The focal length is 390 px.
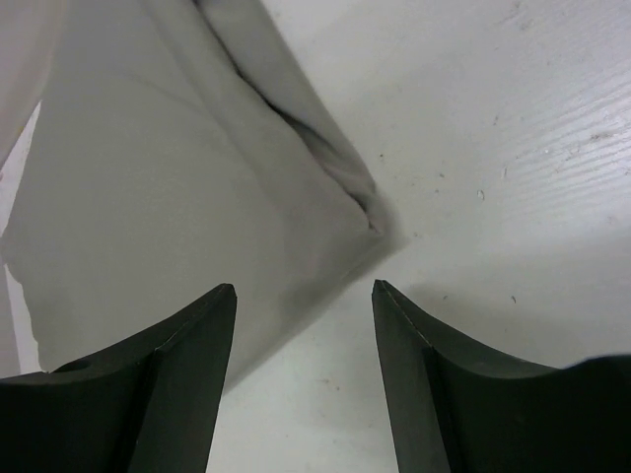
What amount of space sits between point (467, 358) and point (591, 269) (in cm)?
8.9

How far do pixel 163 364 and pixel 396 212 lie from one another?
0.13m

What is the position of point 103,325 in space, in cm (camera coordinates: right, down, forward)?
(-20.7, 8.3, 37.2)

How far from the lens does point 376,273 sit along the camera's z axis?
188 millimetres

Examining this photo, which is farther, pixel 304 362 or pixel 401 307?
pixel 304 362

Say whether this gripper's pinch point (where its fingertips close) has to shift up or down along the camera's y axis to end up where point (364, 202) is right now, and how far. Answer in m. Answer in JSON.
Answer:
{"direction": "up", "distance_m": 0.036}

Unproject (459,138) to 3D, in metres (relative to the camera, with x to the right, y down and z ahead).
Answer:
(0.059, -0.042, 0.159)

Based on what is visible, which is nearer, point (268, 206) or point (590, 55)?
point (590, 55)

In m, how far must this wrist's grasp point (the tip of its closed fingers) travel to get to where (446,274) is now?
0.06

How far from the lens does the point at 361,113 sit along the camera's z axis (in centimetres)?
18.7

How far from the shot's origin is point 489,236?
155 mm

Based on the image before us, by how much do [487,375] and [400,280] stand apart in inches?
4.92

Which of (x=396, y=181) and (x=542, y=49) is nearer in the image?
(x=542, y=49)

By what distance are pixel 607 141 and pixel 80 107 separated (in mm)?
398

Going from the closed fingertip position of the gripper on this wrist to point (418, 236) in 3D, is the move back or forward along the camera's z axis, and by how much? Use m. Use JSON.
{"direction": "forward", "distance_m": 0.024}

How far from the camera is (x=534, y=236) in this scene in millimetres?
144

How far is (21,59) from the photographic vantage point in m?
0.43

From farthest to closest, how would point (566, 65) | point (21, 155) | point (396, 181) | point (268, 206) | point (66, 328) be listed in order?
point (21, 155) → point (66, 328) → point (268, 206) → point (396, 181) → point (566, 65)

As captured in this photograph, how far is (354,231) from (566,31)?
0.349 ft

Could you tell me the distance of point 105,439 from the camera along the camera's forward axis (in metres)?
0.06

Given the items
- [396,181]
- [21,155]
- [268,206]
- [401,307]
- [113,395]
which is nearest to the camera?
[113,395]

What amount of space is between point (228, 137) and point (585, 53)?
0.566 feet

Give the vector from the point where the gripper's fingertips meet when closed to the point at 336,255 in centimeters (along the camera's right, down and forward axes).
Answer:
(1.4, -1.2, 3.4)

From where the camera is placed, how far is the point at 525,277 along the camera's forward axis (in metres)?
0.15

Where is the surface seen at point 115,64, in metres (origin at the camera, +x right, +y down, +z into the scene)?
(-0.162, -0.141, 0.311)

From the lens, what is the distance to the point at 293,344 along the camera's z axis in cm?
22.6

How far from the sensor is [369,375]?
194 mm
